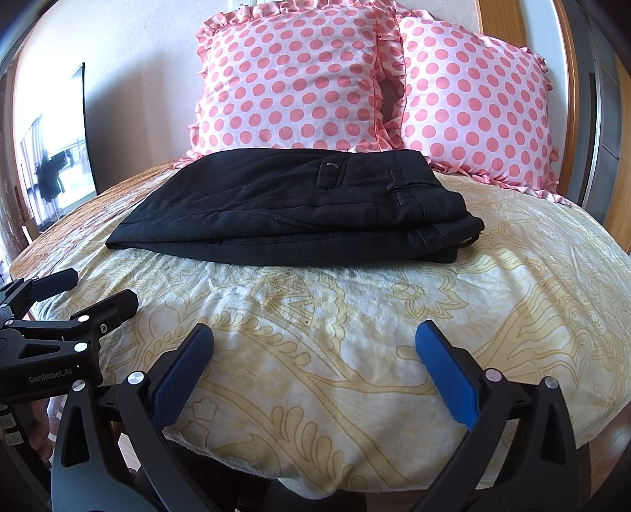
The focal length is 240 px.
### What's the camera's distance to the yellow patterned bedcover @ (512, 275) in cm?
about 13.7 centimetres

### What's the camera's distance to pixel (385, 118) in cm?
about 47.6 centimetres

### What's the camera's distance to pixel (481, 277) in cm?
about 14.5 centimetres

